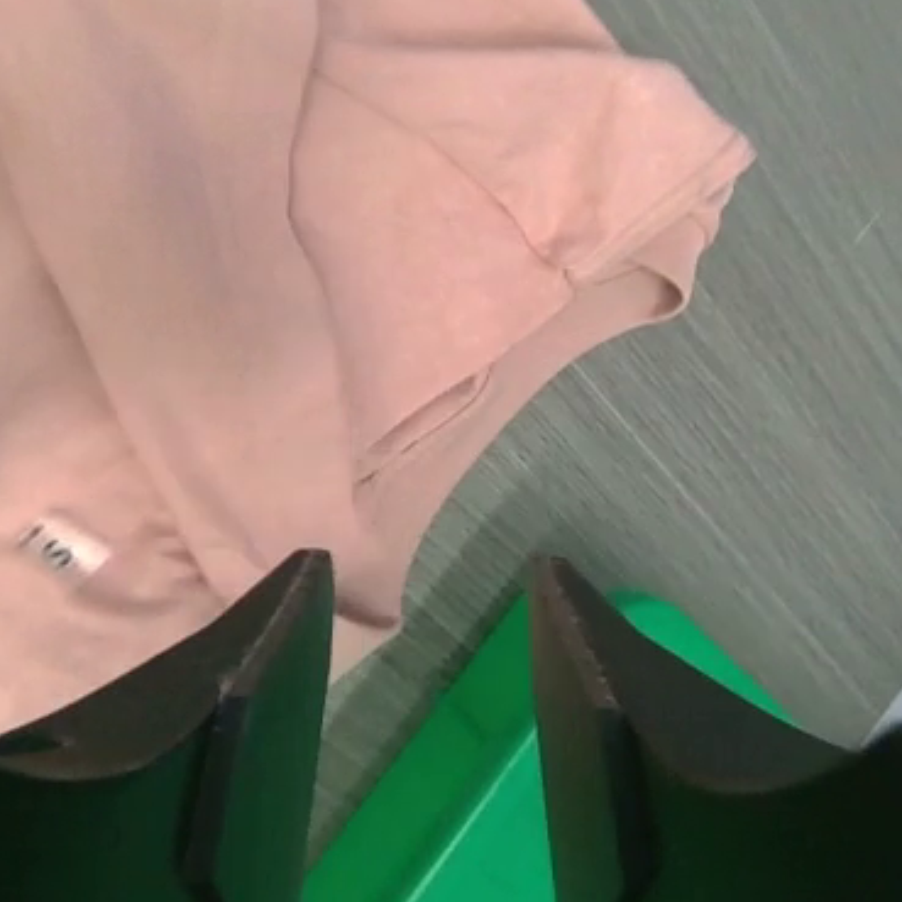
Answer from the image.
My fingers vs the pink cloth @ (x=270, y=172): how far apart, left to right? 4.4 centimetres left
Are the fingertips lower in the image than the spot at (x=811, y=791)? no
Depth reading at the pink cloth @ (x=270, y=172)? around 25.4 centimetres
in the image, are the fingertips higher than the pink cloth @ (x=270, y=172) no
